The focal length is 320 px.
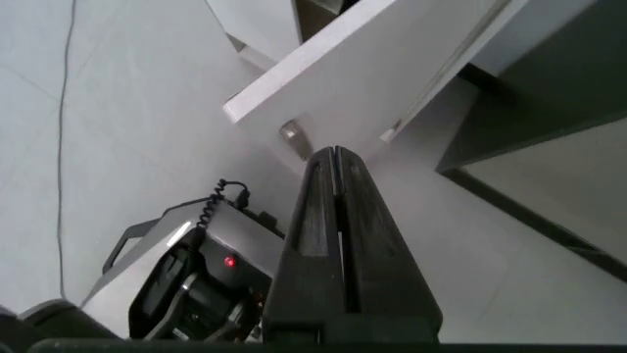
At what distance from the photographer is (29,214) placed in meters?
1.114

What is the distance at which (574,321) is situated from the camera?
93.9cm

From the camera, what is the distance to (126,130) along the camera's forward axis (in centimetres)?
106.7

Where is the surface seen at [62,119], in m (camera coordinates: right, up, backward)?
(-0.857, 0.190, -1.101)

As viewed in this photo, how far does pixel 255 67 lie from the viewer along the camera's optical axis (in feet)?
3.321

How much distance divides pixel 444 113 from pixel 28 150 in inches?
55.63

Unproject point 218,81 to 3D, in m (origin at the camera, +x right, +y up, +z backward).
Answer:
(-0.292, 0.296, -1.026)

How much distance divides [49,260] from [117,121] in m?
0.546

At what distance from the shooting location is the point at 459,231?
0.952 metres

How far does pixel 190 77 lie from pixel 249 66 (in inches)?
7.84

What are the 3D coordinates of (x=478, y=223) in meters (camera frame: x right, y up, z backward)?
(0.503, -0.146, -0.947)

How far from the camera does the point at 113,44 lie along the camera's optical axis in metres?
1.073

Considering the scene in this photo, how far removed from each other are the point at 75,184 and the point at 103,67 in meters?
0.413

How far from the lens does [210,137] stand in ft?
3.385

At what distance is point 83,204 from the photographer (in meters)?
1.089

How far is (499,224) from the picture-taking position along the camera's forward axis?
3.101ft

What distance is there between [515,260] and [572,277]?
0.570 feet

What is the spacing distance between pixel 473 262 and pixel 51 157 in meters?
1.433
